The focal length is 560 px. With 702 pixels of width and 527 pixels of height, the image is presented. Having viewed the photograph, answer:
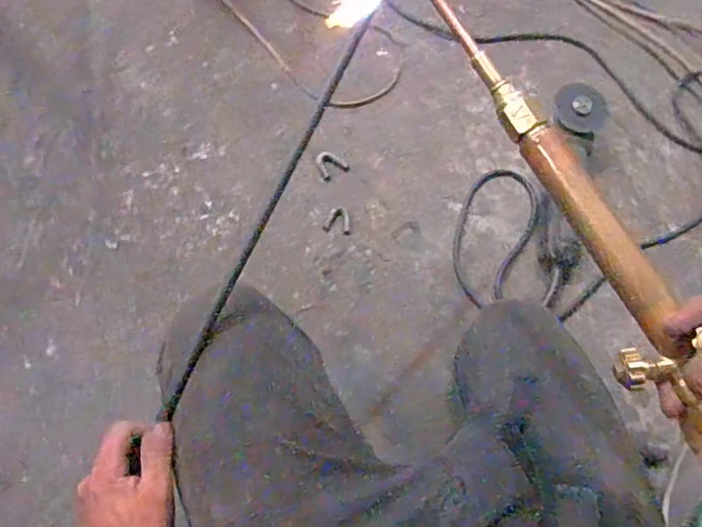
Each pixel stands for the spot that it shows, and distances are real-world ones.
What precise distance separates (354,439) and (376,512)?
6.5cm

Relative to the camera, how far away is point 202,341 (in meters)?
0.510

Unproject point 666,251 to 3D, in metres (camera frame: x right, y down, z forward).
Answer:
(0.489, -0.019, 0.874)

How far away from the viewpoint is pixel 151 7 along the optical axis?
991 millimetres

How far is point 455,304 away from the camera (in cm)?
83.5

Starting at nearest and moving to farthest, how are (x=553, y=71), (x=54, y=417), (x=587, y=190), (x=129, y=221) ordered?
(x=587, y=190) < (x=54, y=417) < (x=129, y=221) < (x=553, y=71)

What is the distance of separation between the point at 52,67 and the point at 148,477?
77.6cm

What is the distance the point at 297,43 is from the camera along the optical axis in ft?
3.193

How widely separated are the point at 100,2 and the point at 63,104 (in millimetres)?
219

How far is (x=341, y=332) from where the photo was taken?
0.822m

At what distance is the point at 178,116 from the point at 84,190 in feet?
0.634

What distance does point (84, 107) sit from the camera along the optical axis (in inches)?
36.17

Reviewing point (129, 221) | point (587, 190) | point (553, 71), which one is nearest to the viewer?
point (587, 190)

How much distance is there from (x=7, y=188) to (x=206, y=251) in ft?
1.130

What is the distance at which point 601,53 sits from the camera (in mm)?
1012

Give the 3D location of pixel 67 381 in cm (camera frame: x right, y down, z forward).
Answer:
(-39.4, 16.3, 77.5)

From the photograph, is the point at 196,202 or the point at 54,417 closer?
the point at 54,417

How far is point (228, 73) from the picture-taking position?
961 mm

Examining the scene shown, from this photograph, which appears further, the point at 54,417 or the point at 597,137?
the point at 597,137

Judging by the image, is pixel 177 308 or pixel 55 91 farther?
pixel 55 91

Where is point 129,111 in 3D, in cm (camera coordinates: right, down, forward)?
(-37.0, -25.4, 91.8)

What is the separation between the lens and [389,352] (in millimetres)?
808

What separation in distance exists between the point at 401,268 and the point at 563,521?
44.4 cm
